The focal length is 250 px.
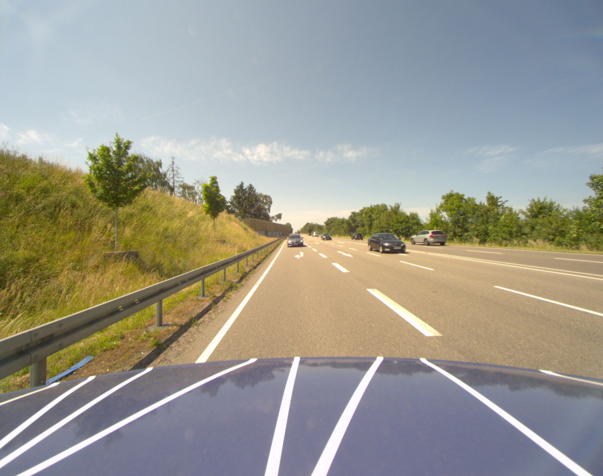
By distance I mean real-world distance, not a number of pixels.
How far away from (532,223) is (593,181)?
6.39 m

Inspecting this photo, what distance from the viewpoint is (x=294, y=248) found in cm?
2757

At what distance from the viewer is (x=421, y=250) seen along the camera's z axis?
64.6 feet

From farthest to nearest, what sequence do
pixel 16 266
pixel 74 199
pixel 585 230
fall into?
pixel 585 230 → pixel 74 199 → pixel 16 266

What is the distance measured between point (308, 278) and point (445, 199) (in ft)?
107

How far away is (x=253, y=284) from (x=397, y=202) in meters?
49.5

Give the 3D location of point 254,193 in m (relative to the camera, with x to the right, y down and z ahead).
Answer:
(-15.09, -14.37, 78.76)

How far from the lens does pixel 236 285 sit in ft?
27.2

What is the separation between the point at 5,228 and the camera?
8.00m

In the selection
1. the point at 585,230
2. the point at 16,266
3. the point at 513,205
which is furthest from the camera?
the point at 513,205

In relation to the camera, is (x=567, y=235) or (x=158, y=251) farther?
(x=567, y=235)

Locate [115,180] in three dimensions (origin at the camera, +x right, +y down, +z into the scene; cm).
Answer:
(-755, -232, 978)

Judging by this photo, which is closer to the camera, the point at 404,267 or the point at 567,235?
the point at 404,267

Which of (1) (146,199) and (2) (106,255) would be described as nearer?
(2) (106,255)

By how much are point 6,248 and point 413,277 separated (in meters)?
13.2

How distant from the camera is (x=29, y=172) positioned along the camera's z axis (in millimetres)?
10456

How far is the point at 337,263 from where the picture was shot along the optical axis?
13376mm

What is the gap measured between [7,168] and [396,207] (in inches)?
2025

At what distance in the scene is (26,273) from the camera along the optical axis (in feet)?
24.2

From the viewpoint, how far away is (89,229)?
10158 mm

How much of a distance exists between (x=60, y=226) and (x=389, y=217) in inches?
1942

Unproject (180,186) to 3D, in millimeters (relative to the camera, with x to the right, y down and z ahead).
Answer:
(-26080, -11153, 52273)

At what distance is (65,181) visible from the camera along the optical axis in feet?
39.3
